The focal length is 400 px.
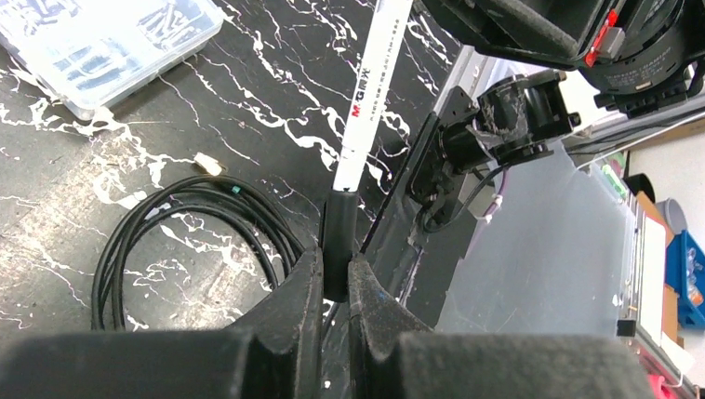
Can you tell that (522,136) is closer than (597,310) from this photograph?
Yes

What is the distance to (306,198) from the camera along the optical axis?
1.244ft

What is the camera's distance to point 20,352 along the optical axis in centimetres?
3.1

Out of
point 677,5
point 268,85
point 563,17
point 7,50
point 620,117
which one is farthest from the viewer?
point 620,117

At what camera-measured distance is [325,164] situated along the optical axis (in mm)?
403

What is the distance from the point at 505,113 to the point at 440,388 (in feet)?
1.392

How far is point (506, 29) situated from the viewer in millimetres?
146

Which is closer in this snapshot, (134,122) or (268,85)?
(134,122)

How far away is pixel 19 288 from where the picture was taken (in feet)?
0.783

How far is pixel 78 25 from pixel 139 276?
7.24 inches

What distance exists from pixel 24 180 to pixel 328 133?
255mm

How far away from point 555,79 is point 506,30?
0.979 feet

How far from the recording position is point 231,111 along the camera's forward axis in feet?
1.163

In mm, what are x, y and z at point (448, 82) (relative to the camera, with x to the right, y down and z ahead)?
(133, -162, 563)

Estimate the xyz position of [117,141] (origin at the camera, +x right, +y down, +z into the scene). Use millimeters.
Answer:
(-174, -43, 293)

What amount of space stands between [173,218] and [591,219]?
2.318 ft

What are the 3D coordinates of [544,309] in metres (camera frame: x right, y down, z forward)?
(0.272, 0.155, 0.569)

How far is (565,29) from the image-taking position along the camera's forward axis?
148mm

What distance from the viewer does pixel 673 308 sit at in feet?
4.388

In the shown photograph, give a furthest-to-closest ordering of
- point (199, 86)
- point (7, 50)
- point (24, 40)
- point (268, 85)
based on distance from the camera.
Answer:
point (268, 85), point (199, 86), point (7, 50), point (24, 40)

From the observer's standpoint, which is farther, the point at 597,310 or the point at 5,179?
the point at 597,310

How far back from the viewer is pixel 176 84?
1.085 ft

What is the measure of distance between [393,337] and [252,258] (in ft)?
0.910
